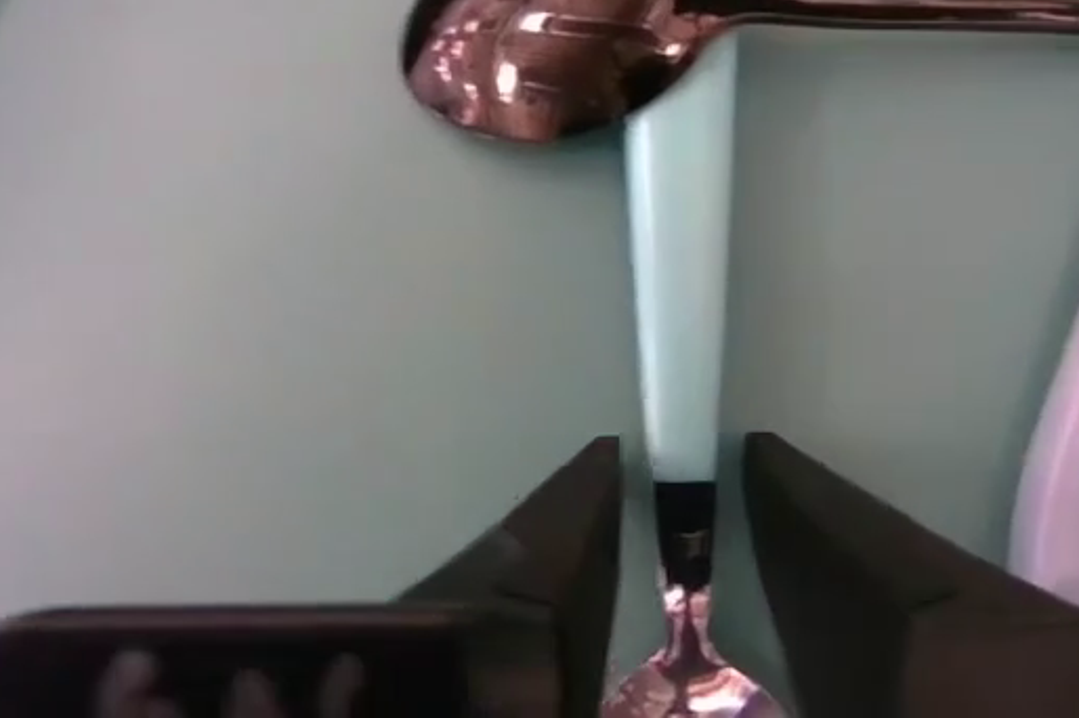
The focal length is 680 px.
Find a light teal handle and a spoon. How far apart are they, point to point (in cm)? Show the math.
Light teal handle: at (683, 131), depth: about 9.5 cm
Spoon: at (551, 45), depth: about 9.5 cm
Gap across the image: about 2.2 cm
Depth gap = 9.5 - 9.5 = 0.0 cm
Distance = sqrt(gap across the image^2 + depth gap^2) = sqrt(2.2^2 + 0.0^2) = 2.2 cm
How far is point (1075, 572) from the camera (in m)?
0.09
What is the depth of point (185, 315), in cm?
11.4
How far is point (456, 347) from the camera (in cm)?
11.0
